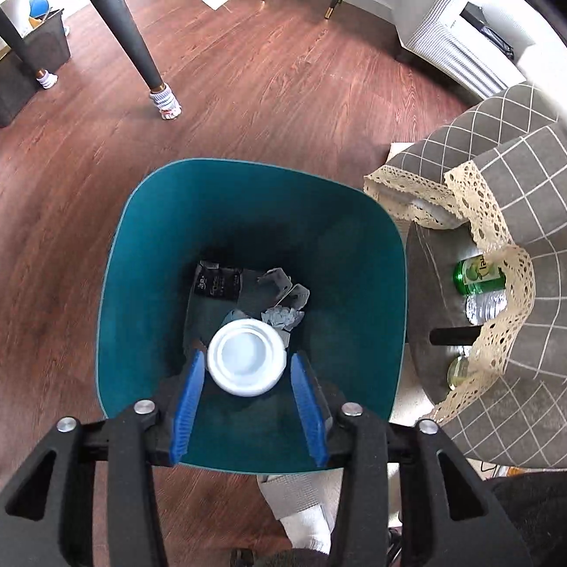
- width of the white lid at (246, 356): 38 mm
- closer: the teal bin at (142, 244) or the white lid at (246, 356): the white lid
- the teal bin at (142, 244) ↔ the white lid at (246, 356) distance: 141 mm
